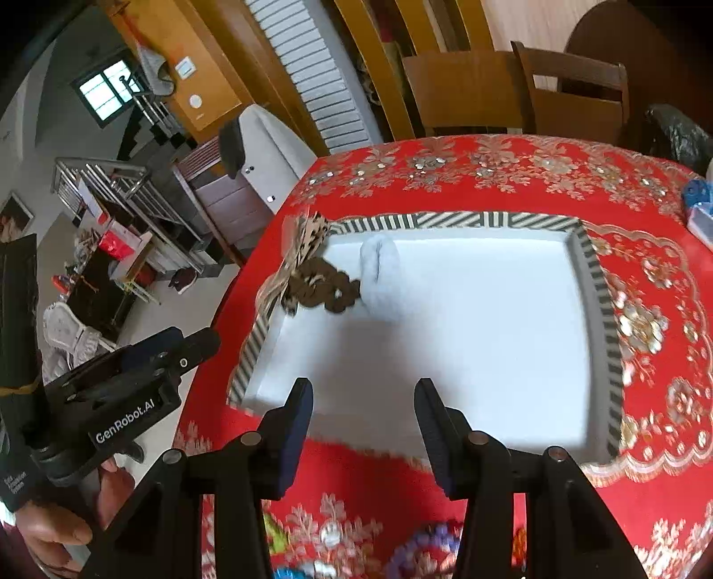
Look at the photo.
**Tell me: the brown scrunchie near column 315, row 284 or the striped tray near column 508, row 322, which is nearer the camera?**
The striped tray

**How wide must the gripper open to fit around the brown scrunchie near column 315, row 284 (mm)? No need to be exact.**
48 mm

